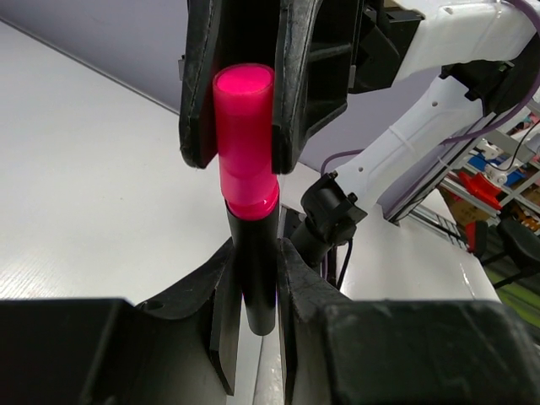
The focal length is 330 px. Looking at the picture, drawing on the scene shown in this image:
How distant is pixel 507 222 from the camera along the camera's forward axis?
1.47 meters

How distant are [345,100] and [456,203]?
4.113 feet

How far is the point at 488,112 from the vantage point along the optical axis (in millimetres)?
395

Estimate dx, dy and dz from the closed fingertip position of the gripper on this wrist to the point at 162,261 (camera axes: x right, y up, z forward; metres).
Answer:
(-0.134, -0.053, 0.268)

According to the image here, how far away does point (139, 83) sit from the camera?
714mm

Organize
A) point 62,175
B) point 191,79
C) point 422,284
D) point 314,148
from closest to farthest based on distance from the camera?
point 191,79 → point 62,175 → point 422,284 → point 314,148

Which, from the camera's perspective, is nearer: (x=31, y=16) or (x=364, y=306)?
(x=364, y=306)

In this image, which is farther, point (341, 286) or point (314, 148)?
point (314, 148)

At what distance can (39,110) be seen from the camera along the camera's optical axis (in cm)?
49.6

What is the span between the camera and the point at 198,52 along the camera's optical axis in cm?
8.4

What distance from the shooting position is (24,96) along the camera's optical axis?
1.645ft

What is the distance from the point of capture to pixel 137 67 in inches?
27.37

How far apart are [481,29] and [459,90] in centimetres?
9.8

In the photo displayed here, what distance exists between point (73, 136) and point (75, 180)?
9.8cm

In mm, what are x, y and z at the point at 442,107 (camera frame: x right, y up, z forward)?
(212, 124, 407)

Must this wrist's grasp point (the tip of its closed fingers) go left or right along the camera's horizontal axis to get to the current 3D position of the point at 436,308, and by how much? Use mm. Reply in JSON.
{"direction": "right", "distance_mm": 23}

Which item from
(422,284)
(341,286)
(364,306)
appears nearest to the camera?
(364,306)

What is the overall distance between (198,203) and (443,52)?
382mm

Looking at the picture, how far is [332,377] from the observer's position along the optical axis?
1.18 inches

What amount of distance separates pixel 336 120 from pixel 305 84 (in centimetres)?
66.1

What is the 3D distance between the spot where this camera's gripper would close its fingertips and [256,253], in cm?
3.7

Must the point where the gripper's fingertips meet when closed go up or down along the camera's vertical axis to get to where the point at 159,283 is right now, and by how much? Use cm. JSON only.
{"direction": "down", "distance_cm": 7.5}

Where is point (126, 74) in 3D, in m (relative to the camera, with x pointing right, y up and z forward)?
(-0.314, 0.286, 0.706)

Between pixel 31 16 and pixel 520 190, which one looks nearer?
pixel 31 16

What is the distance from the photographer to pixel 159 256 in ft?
1.38

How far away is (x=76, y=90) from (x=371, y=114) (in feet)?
1.88

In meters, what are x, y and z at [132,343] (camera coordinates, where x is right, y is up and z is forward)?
(-0.014, -0.014, 0.034)
